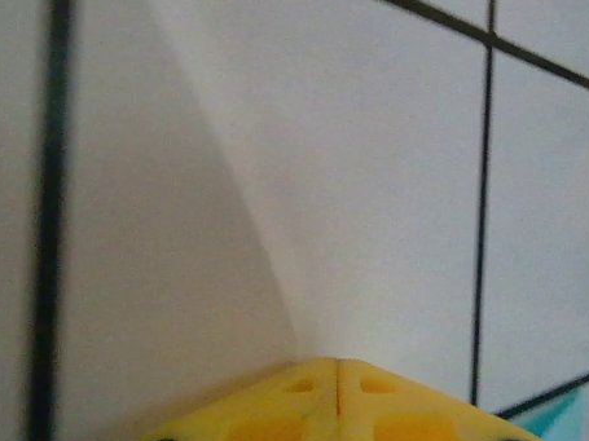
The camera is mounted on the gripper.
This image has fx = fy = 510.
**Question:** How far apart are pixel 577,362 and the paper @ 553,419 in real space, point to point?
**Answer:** About 2.2 centimeters

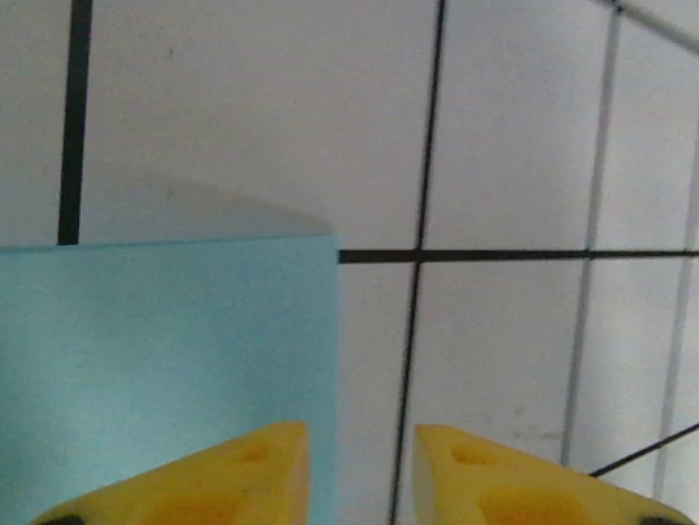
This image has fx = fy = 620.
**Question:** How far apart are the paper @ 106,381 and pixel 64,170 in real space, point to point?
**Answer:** About 4.5 centimeters

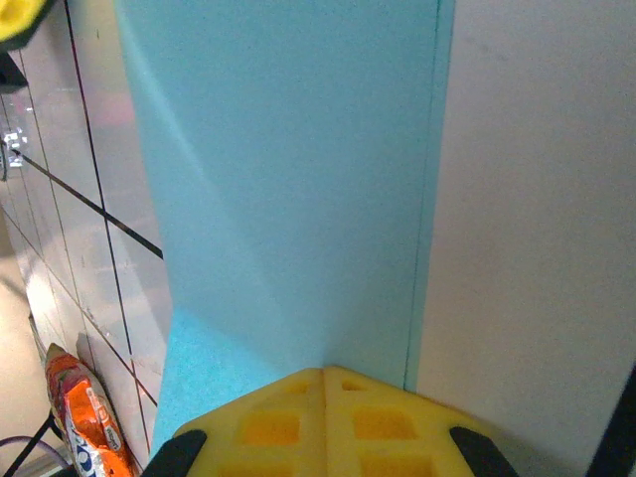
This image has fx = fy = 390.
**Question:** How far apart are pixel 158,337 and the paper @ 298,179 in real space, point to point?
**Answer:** About 12.8 centimeters

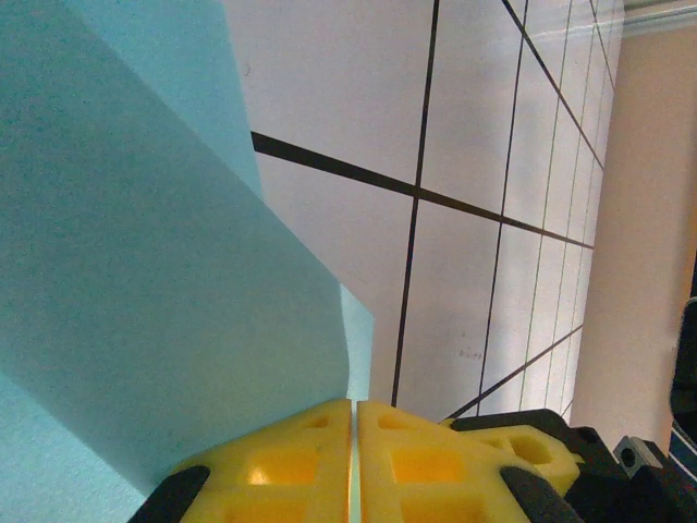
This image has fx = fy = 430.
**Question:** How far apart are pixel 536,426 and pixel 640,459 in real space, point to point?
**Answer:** About 3.1 centimeters

